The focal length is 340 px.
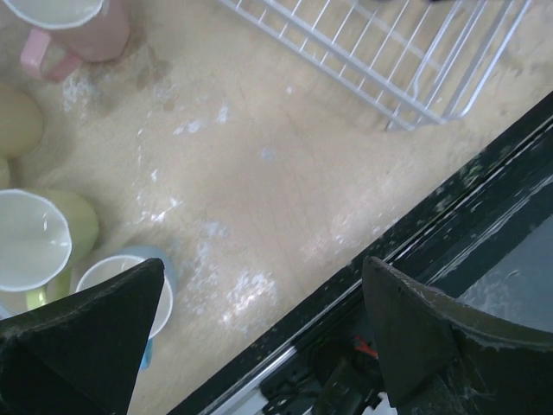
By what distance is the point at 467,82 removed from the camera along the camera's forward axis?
345mm

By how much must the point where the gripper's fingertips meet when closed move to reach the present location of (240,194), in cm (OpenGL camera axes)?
(-4.1, 4.5, -26.4)

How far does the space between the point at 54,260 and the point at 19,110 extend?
0.487 ft

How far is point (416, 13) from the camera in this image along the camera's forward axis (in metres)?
0.439

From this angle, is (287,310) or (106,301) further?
(287,310)

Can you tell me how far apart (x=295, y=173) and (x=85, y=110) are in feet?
0.816

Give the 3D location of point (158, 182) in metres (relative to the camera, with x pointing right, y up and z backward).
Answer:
(-0.142, 0.032, -0.391)

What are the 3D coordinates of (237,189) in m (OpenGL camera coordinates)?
(-0.053, 0.025, -0.411)

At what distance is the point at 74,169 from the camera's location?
371 mm

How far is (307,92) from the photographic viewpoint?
41.9cm

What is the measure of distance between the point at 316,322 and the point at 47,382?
405mm

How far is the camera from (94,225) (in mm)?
351

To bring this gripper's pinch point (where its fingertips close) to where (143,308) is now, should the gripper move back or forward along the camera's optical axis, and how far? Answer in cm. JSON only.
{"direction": "back", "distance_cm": 2.2}

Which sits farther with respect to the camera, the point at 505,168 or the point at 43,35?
the point at 505,168

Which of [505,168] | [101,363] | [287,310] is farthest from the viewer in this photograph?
[505,168]

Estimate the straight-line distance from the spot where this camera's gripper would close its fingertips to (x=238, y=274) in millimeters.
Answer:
281

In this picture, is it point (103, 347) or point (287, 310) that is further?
point (287, 310)

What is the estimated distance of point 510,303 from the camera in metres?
0.503

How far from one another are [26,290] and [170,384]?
0.705 ft

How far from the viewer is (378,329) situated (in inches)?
4.95

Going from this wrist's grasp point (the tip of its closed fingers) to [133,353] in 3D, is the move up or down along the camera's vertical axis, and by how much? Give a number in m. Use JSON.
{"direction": "down", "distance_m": 0.025}

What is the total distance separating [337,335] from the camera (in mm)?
443

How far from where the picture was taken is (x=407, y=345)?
9.9cm

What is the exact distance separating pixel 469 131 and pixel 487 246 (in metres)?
0.168

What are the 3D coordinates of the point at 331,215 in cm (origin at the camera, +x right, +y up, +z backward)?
(6.6, -0.7, -43.9)

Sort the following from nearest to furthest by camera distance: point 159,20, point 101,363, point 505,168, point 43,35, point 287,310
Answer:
1. point 101,363
2. point 43,35
3. point 159,20
4. point 287,310
5. point 505,168
